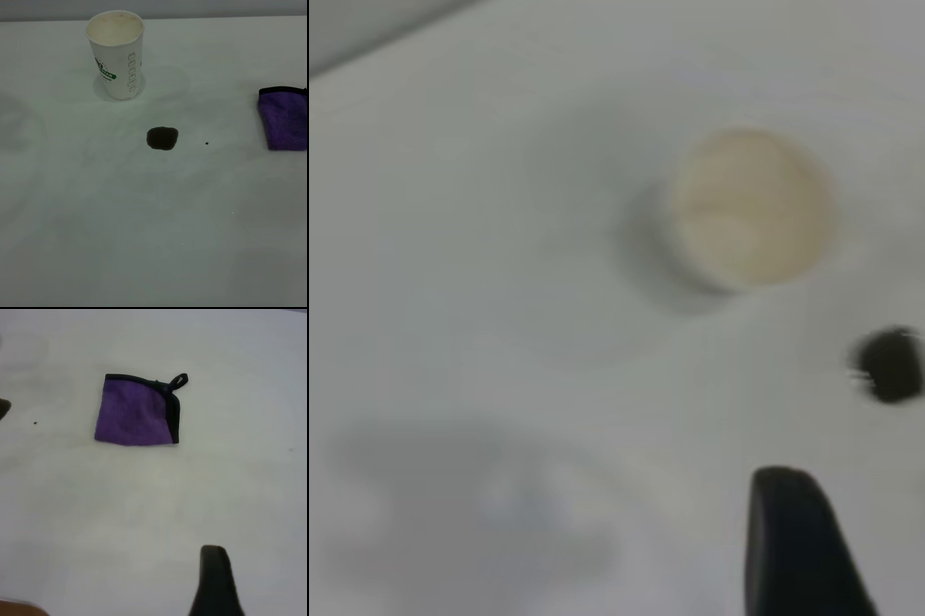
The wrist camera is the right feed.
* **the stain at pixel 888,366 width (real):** 0.04 meters
